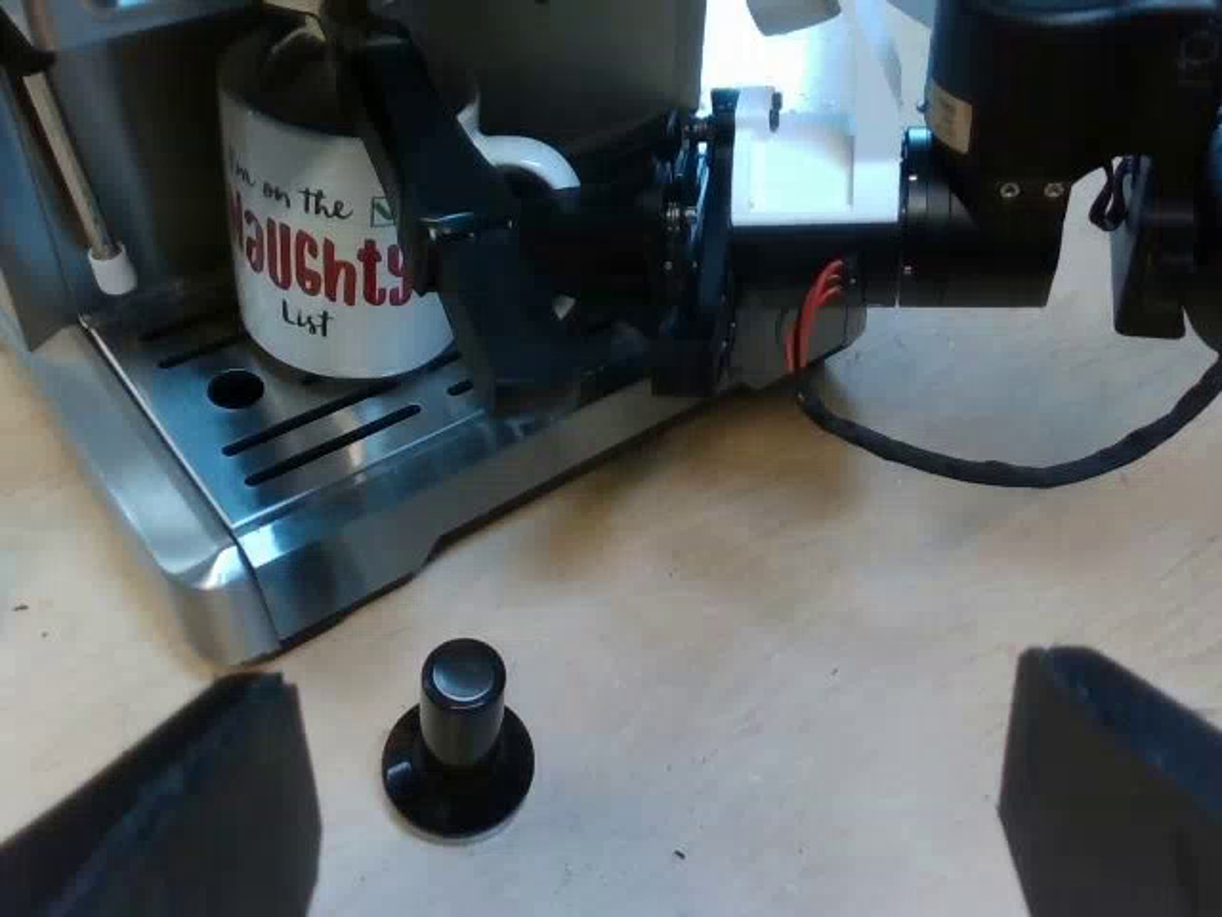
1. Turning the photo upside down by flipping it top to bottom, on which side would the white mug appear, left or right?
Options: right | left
left
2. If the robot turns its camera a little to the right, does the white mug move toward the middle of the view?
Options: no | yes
no
